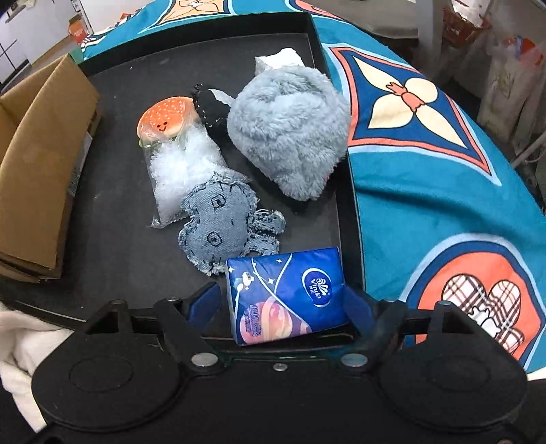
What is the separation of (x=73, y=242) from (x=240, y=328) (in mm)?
173

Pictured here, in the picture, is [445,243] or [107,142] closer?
[445,243]

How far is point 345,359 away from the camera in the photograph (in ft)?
0.18

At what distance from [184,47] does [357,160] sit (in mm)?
276

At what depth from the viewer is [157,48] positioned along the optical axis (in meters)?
0.26

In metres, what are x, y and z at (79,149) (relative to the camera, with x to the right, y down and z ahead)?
(-0.187, -0.069, 0.174)

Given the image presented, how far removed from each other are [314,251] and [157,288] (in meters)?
0.11

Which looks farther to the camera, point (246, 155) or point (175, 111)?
point (175, 111)

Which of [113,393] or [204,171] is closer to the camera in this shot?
[113,393]

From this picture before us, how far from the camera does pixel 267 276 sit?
0.15 meters

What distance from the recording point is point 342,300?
142 mm

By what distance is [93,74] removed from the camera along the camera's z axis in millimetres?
265

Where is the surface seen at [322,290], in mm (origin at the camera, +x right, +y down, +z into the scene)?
(25, 39, 144)

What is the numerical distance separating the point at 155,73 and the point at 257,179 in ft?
0.71

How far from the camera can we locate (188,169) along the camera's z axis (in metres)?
0.16

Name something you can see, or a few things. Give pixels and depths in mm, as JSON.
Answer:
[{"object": "frayed denim toy", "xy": [222, 229], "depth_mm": 155}, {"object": "large grey furry plush", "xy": [290, 133], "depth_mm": 137}, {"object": "small black plush", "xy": [212, 106], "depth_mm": 177}, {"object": "orange burger plush", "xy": [169, 118], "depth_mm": 178}, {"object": "blue tissue pack", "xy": [286, 295], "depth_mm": 142}, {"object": "black tray", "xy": [119, 212], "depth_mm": 182}]

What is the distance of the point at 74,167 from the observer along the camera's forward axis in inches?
6.72

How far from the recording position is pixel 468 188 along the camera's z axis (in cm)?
18.7
